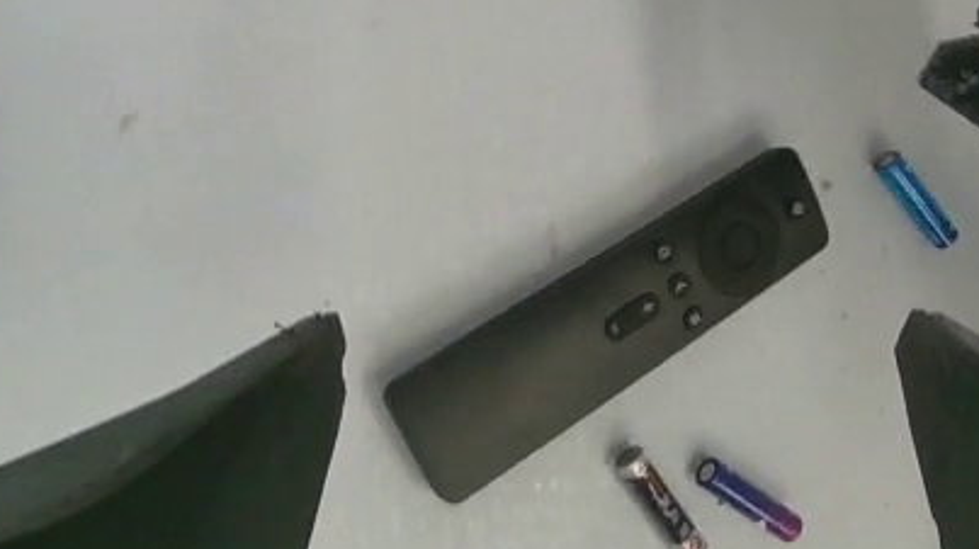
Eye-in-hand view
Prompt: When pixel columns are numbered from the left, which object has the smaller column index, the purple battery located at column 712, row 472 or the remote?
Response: The remote

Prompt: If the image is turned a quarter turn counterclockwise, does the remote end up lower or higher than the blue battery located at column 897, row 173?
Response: Lower

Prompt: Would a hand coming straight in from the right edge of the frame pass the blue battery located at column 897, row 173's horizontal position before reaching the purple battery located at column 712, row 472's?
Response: Yes

